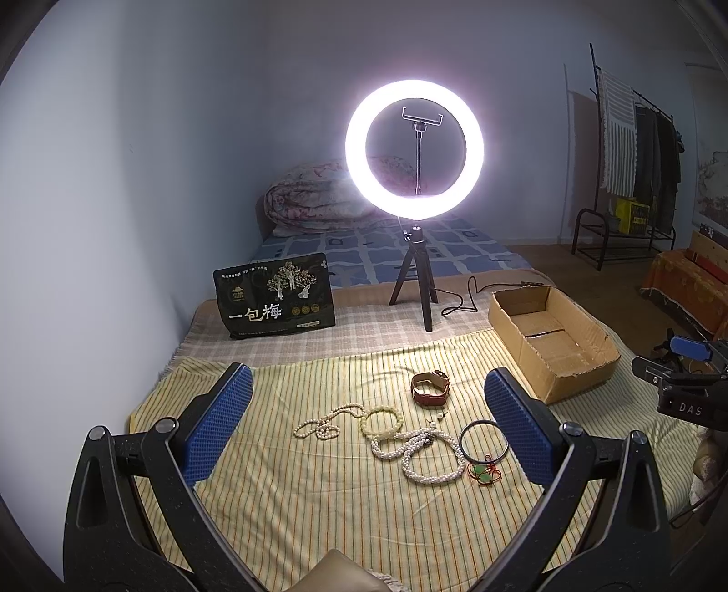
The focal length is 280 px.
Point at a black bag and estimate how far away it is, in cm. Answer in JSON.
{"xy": [279, 297], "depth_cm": 54.2}
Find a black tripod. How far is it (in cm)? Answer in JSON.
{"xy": [418, 247], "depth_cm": 53.9}
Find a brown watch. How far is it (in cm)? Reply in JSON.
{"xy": [438, 379], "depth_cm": 40.9}
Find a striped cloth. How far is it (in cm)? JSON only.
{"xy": [286, 500], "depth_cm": 25.0}
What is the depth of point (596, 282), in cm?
132.6
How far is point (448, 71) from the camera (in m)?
1.343
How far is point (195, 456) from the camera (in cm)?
6.1
